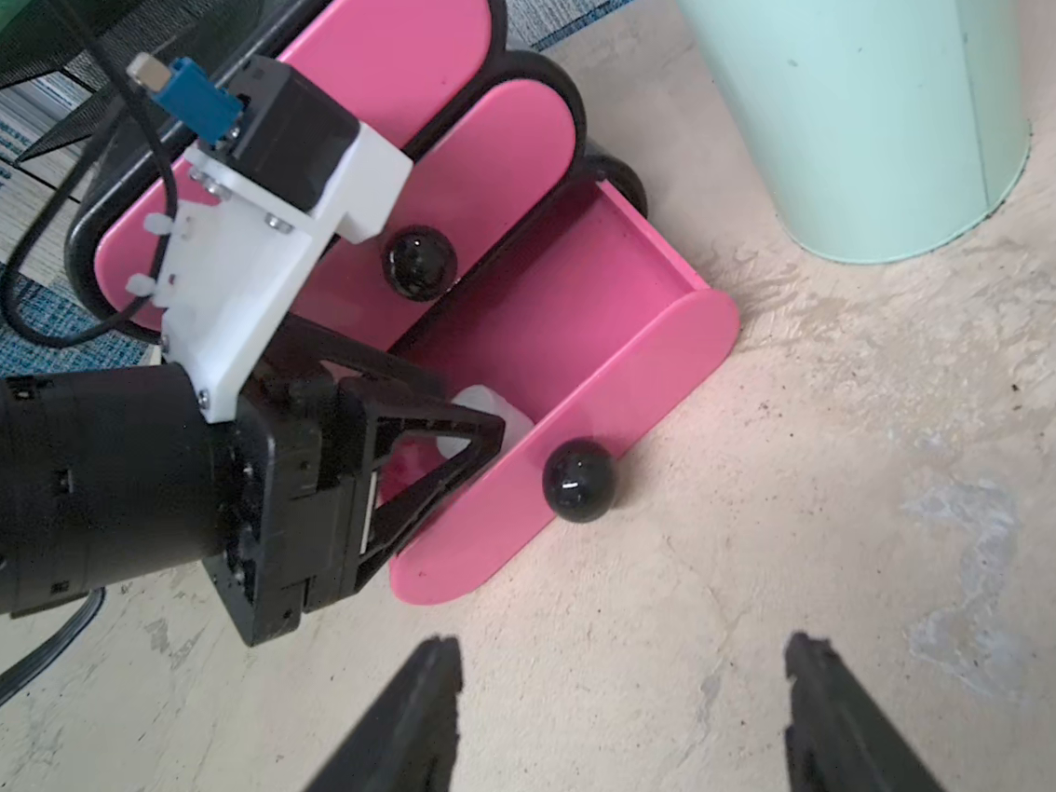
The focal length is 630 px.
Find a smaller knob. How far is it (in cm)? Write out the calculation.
Location: (417, 255)
Endpoints: (383, 264), (456, 264)
Size in the image = 456 - 383 = 73 px
True size ~ 3.0 cm
Distance from the camera = focal length * true size / size in the image = 630 * 3.0 / 73 = 25.9 cm
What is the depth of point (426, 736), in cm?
8.0
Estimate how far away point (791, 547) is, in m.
0.22
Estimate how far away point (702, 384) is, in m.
0.28
